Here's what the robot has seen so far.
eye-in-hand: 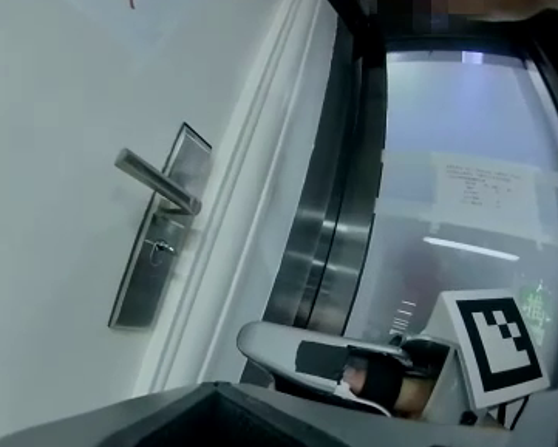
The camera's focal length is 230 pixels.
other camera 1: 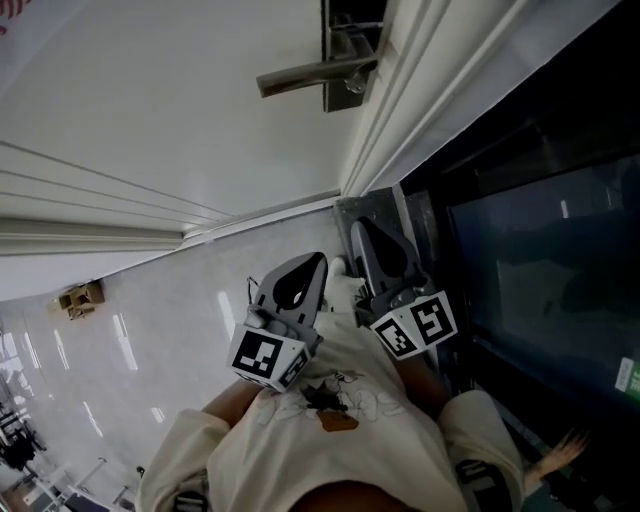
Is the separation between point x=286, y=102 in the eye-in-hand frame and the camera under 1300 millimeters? Yes
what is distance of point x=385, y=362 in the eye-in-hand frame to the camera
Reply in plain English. Point x=385, y=362 in the eye-in-hand frame lies at roughly 111 millimeters from the camera.
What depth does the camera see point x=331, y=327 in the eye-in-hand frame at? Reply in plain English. Measured from the camera, point x=331, y=327 in the eye-in-hand frame is 616 millimeters away.
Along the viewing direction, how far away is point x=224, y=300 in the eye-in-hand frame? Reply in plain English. Point x=224, y=300 in the eye-in-hand frame has a depth from the camera of 394 millimeters.
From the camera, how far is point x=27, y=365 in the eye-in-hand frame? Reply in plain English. Judging by eye, point x=27, y=365 in the eye-in-hand frame is 137 millimeters from the camera.
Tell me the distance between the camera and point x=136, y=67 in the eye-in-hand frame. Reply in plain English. The z-distance from the camera to point x=136, y=67 in the eye-in-hand frame is 268 millimeters.
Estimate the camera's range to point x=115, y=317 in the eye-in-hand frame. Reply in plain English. From the lens, point x=115, y=317 in the eye-in-hand frame is about 250 millimeters away.
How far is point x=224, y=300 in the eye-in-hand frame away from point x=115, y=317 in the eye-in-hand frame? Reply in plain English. Straight-line distance, point x=224, y=300 in the eye-in-hand frame to point x=115, y=317 in the eye-in-hand frame: 194 millimeters.
